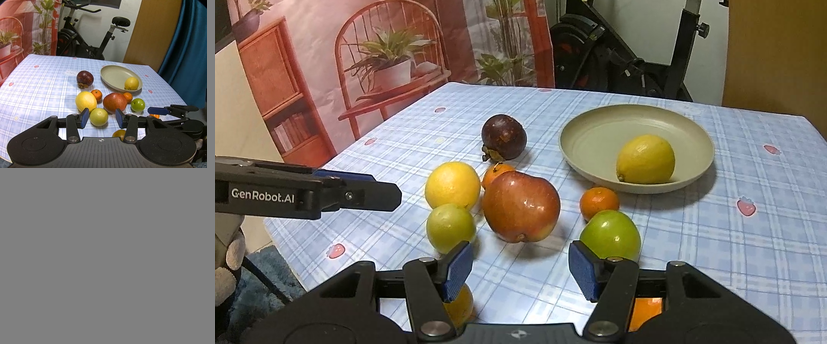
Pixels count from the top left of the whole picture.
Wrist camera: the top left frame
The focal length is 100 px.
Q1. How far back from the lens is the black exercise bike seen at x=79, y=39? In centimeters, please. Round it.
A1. Approximately 108 centimeters.

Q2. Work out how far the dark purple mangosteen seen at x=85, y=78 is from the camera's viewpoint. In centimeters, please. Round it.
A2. Looks like 31 centimeters.

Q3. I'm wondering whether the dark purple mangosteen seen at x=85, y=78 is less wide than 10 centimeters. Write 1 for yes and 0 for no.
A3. 1

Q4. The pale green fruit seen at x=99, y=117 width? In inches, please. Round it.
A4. Approximately 2 inches.

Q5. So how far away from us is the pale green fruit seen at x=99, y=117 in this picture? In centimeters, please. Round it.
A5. Close to 22 centimeters.

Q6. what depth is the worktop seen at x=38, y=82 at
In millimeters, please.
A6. Its depth is about 308 millimeters.

